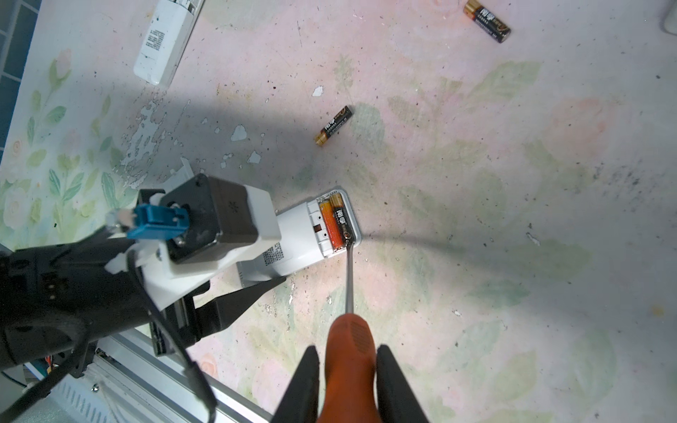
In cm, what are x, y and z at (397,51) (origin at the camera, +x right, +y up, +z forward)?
(5.0, 15.0, 22.5)

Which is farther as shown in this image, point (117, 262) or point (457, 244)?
point (457, 244)

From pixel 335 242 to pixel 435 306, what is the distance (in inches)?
3.88

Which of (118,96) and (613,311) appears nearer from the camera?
(613,311)

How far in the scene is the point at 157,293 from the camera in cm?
13.4

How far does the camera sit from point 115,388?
294 mm

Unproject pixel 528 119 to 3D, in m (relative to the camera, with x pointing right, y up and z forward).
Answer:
(0.147, 0.077, 0.191)

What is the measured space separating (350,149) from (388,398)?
7.80 inches

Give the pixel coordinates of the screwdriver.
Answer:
[351,340]

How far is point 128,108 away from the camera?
326 millimetres

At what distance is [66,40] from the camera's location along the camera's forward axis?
0.379 m

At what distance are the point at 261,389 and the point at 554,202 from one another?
0.305 m

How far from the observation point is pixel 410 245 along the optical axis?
0.687 feet

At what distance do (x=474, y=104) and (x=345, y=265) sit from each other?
0.173 m

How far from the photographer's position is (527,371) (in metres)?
0.180

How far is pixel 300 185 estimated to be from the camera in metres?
0.244

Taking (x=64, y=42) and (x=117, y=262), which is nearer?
(x=117, y=262)

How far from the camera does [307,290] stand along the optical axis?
23.3cm
